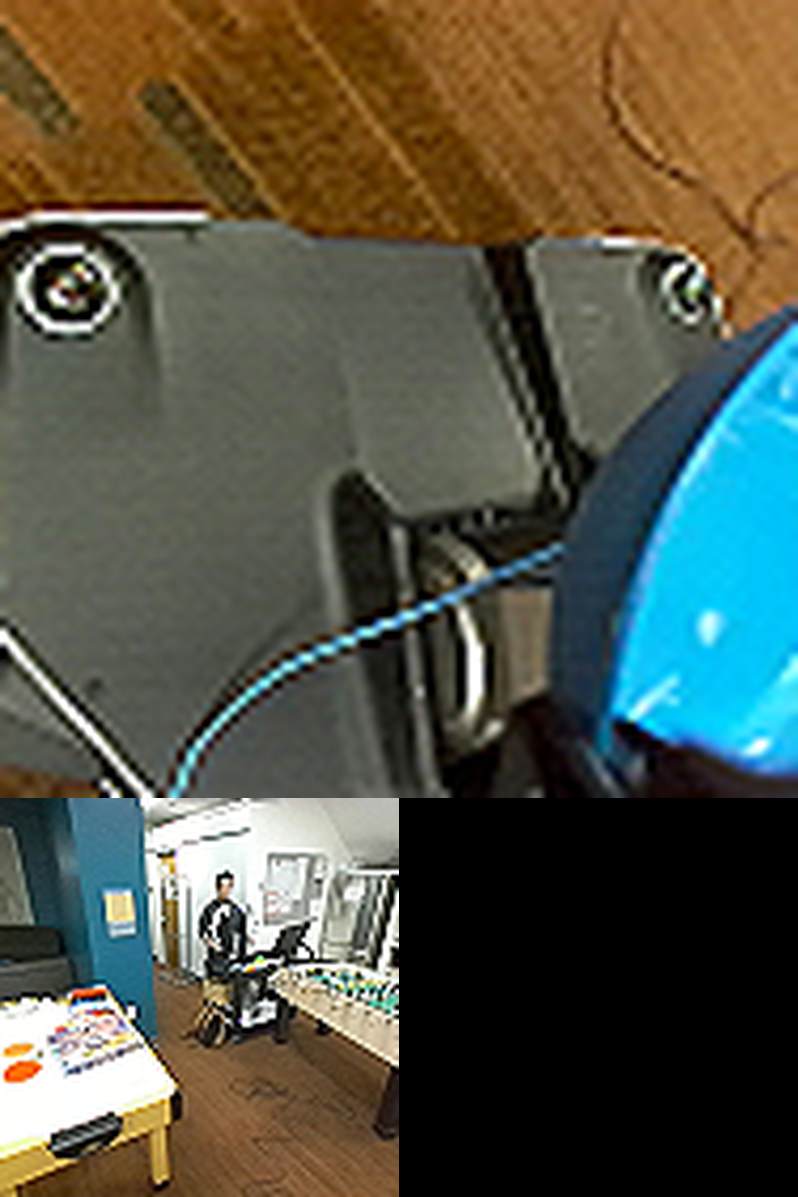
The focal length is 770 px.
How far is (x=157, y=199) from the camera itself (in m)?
0.822

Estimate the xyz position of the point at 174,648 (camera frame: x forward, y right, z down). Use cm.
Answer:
(44.0, -12.6, 14.1)

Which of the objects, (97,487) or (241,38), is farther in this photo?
(241,38)

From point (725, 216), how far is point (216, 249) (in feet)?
3.249

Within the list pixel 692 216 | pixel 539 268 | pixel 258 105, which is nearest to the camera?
pixel 539 268

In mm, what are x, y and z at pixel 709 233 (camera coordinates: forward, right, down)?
(1211, 496, -265)

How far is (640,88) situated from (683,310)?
609 mm

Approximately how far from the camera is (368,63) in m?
0.978

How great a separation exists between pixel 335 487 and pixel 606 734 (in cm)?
34.7

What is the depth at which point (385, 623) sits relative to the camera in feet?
1.480

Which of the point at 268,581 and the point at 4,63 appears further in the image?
the point at 4,63

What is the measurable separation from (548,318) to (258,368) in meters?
0.273

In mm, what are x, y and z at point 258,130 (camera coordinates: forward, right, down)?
(894, -160, -308)

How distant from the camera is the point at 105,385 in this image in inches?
18.75

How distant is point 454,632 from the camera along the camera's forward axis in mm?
442

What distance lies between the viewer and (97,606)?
17.15 inches

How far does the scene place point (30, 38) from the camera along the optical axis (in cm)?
79.2

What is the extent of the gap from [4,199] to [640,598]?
77.1 centimetres

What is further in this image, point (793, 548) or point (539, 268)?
point (539, 268)

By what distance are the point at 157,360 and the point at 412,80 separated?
26.27 inches

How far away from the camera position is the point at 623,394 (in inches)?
26.77

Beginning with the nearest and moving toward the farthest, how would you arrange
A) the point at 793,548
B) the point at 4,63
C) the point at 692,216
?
the point at 793,548 < the point at 4,63 < the point at 692,216

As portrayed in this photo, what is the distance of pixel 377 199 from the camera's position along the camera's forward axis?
0.954 meters
